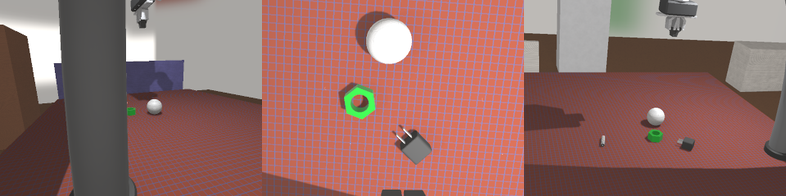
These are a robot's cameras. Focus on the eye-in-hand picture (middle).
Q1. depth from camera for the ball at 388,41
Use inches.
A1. I'd say 13 inches.

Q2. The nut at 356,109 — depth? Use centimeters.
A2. Estimated at 40 centimeters.

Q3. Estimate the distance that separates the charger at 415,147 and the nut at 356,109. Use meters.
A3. I get 0.09 meters.

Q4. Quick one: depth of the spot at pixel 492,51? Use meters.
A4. 0.40 meters from the camera.

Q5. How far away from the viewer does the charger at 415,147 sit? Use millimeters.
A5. I'd estimate 406 millimeters.

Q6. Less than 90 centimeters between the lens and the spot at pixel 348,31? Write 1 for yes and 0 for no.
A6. 1

